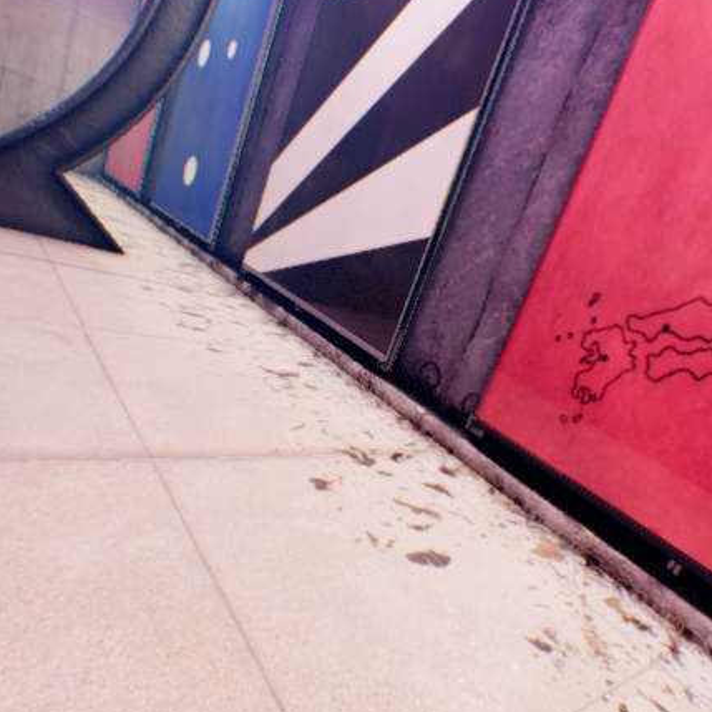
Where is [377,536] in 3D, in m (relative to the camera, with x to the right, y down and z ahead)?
(0.09, 0.74, 2.19)

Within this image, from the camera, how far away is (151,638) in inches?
55.1

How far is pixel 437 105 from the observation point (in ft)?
12.4

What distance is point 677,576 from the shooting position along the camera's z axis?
2431 millimetres

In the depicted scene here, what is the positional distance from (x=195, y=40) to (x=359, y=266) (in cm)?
292

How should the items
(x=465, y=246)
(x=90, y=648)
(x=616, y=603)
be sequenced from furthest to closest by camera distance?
(x=465, y=246)
(x=616, y=603)
(x=90, y=648)

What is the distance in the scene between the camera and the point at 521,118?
337 centimetres

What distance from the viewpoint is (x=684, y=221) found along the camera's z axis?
2.42 m

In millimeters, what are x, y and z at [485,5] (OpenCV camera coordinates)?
(873, -2351, 3515)

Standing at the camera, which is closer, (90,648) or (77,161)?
(90,648)

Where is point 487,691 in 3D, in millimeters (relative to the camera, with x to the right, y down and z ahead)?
(397, 1007, 1600)

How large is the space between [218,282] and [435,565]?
4457 mm

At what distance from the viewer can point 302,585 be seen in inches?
69.8

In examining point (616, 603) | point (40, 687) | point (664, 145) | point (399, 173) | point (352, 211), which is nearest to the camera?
point (40, 687)

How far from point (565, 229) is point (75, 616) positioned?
2.76 meters

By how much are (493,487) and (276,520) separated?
59.2 inches

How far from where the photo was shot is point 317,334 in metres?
4.62

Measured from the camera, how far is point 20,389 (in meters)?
2.36

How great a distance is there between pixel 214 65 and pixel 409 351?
5.51m

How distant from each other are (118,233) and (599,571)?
6354 millimetres

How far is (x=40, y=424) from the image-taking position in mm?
2154

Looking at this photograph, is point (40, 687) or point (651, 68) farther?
point (651, 68)

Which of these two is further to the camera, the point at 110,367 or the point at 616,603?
the point at 110,367
